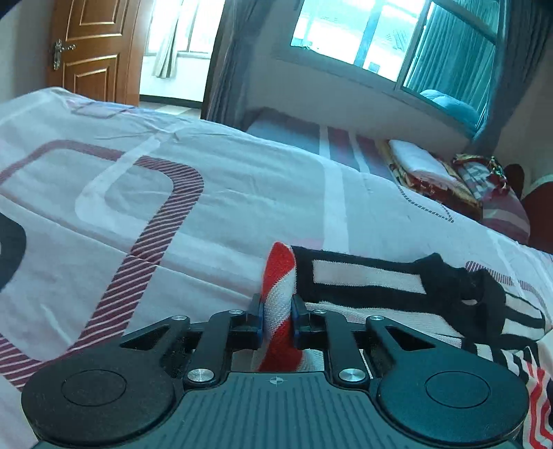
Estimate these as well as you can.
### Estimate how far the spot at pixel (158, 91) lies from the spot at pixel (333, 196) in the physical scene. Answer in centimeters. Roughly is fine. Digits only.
333

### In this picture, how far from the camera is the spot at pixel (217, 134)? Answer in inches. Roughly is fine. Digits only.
12

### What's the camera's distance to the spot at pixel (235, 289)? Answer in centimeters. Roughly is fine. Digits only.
16

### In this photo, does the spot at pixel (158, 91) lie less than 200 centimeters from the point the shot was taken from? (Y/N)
N

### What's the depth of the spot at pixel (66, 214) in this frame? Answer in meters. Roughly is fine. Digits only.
0.16

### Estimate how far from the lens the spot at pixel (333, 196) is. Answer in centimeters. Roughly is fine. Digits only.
28

